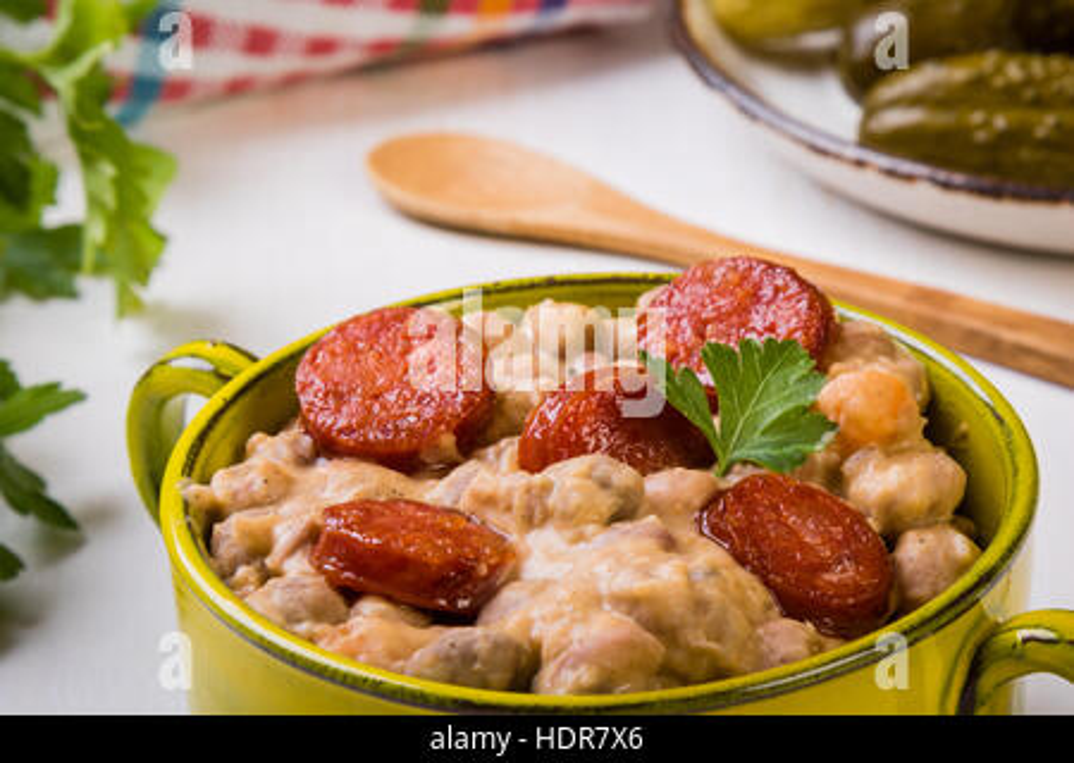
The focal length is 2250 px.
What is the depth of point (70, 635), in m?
0.392
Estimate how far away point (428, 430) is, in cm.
32.9
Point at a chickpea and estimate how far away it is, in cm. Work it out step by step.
Location: (903, 487)
Opposite edges: (843, 485), (963, 489)
Size in the image = √((963 − 843)² + (489 − 485)²) = 120 px
Actual size ≈ 1.7 cm
Distance = focal length × actual size / size in the image = 2250 × 1.7 / 120 = 31.9 cm
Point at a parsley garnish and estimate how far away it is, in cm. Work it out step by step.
Location: (752, 401)
Opposite edges: (643, 358), (834, 430)
Size in the image = √((834 − 643)² + (430 − 358)²) = 204 px
Actual size ≈ 2.9 cm
Distance = focal length × actual size / size in the image = 2250 × 2.9 / 204 = 32.0 cm
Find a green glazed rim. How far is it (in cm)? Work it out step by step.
Location: (597, 704)
Opposite edges: (175, 568), (1027, 532)
Size in the image = √((1027 − 175)² + (568 − 532)²) = 853 px
Actual size ≈ 10.7 cm
Distance = focal length × actual size / size in the image = 2250 × 10.7 / 853 = 28.2 cm
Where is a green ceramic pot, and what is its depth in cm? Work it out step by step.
Location: (831, 683)
Opposite edges: (151, 511), (1068, 611)
Size in the image = √((1068 − 151)² + (611 − 511)²) = 922 px
Actual size ≈ 11.9 cm
Distance = focal length × actual size / size in the image = 2250 × 11.9 / 922 = 29.0 cm
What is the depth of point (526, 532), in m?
0.306
